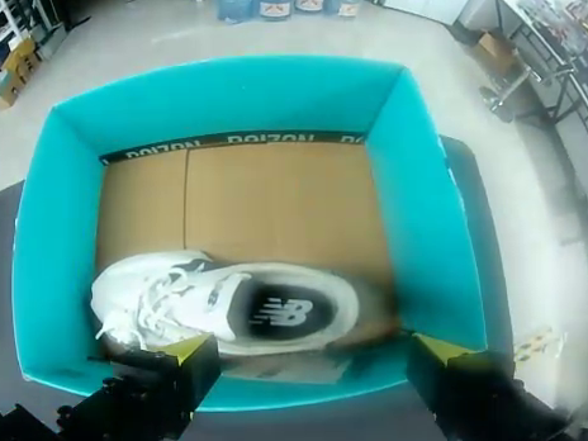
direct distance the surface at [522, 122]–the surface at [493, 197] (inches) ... 44
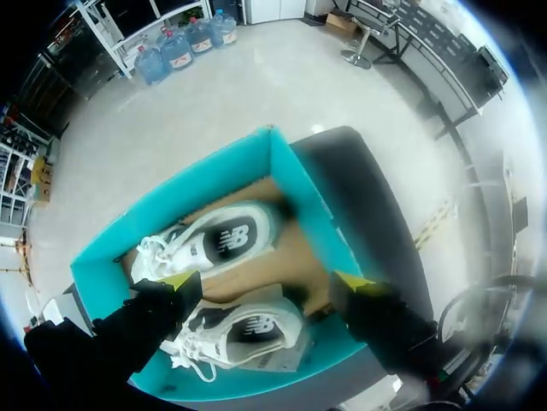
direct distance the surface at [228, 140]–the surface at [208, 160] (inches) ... 44
